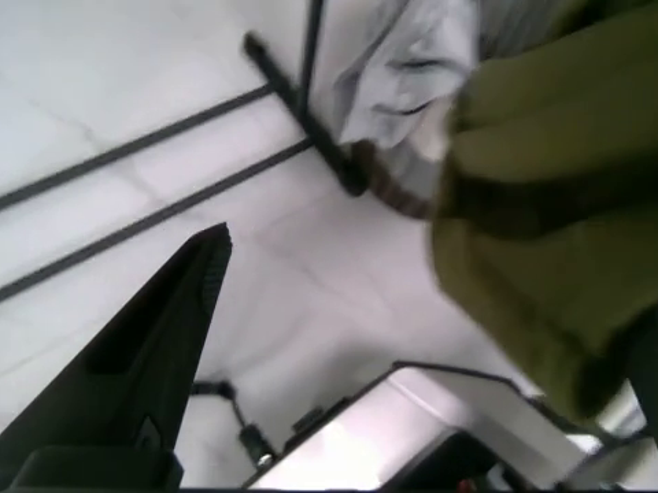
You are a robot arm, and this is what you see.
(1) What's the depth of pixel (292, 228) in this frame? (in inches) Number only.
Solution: 32.7
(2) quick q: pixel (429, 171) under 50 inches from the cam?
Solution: Yes.
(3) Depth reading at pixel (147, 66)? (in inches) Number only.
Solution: 35.4
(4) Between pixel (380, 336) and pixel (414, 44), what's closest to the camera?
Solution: pixel (414, 44)
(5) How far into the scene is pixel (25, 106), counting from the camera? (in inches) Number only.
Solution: 32.9
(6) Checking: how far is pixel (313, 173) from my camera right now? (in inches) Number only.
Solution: 34.5
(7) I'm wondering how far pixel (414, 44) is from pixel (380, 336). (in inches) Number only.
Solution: 20.2
